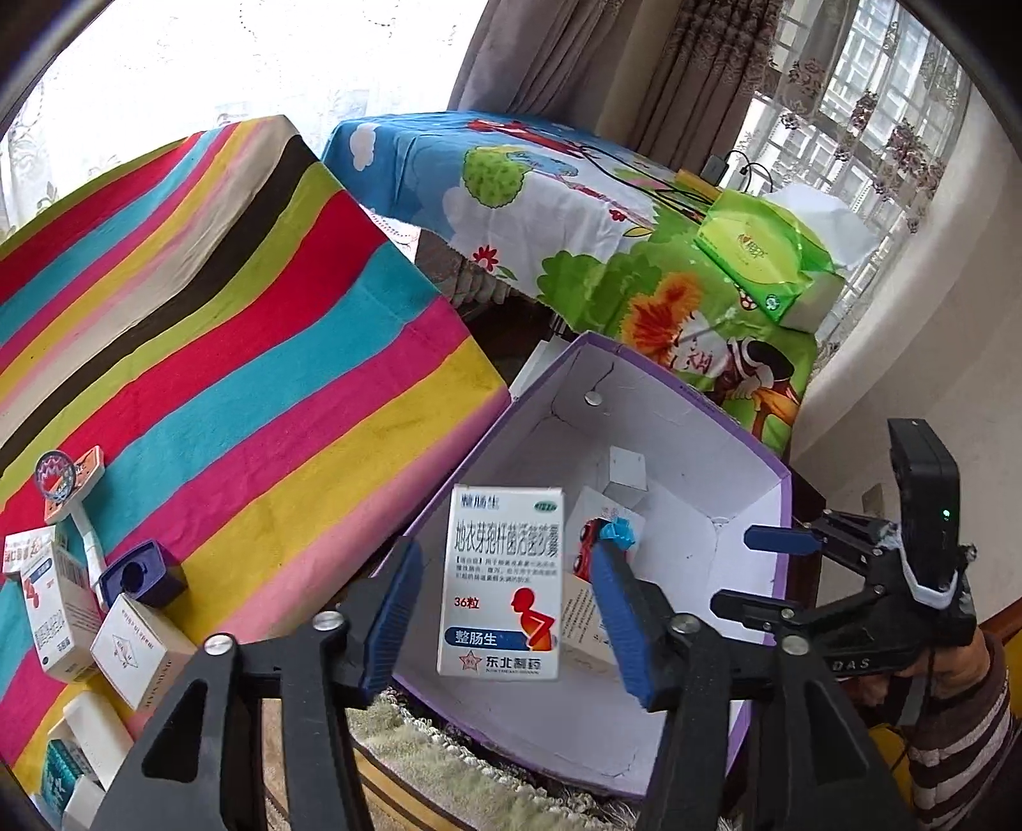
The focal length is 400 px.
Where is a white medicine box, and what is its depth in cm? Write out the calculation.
Pixel: (502, 585)
Opposite edges: (444, 578), (563, 586)
Size in the image = √((563 - 444)² + (586 - 578)²) = 119 px
Real size ≈ 3.0 cm
Depth = focal length · real size / size in the image = 400 · 3.0 / 119 = 10.1 cm
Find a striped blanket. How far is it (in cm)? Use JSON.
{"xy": [224, 333], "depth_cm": 25.8}
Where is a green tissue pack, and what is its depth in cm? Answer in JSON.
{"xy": [761, 256], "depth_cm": 26.5}
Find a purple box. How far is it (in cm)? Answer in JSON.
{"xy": [754, 454], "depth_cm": 31.6}
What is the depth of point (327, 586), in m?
0.178
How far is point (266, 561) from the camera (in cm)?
17.5
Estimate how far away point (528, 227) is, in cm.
37.3
